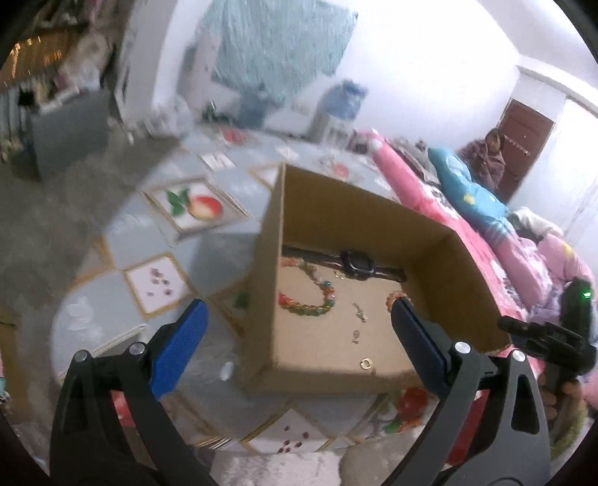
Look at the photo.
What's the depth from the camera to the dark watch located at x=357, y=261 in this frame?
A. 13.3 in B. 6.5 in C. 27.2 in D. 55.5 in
A.
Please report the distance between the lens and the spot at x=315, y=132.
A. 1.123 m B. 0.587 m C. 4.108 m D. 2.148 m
D.
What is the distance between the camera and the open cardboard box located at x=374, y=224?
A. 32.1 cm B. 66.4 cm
A.
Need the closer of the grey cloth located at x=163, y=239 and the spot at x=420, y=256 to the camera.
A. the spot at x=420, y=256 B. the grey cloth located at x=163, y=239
B.
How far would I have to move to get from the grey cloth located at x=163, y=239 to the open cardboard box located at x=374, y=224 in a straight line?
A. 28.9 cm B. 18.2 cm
A.
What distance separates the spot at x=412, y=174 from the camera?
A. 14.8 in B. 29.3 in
B.
